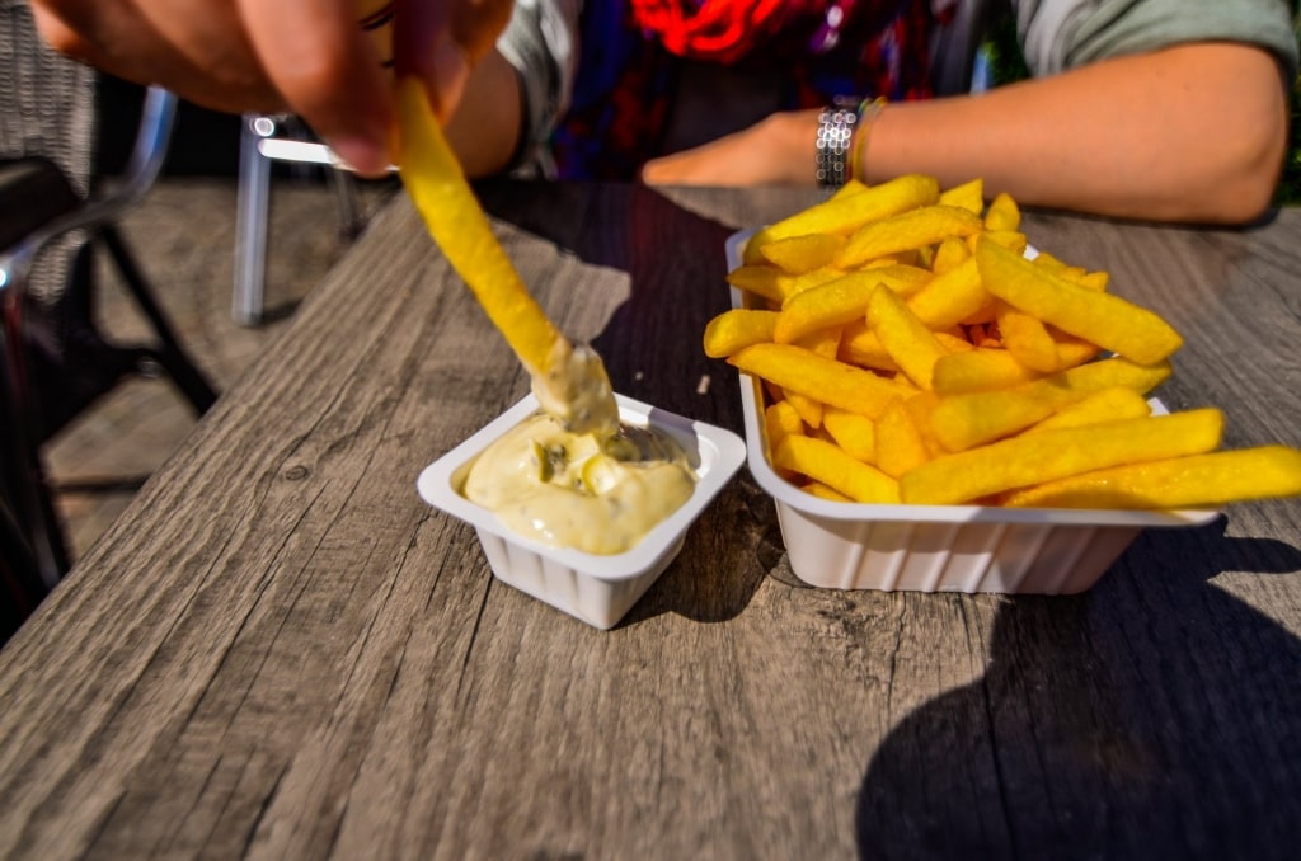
Input: The golden french fry at (1058, 455), length end to end? Answer in inches.
Output: I'd guess 3.4 in.
Input: Need depth of the white plastic tray of fries from the camera. Answer in inches.
Output: Around 9.8 in.
Input: What length does the single fry held in hand at (496, 272) have? Answer in inches.
Output: around 3.8 in
Input: Jaw opening for the single fry held in hand at (496, 272)? Answer in inches.
Output: My estimate is 0.4 in.
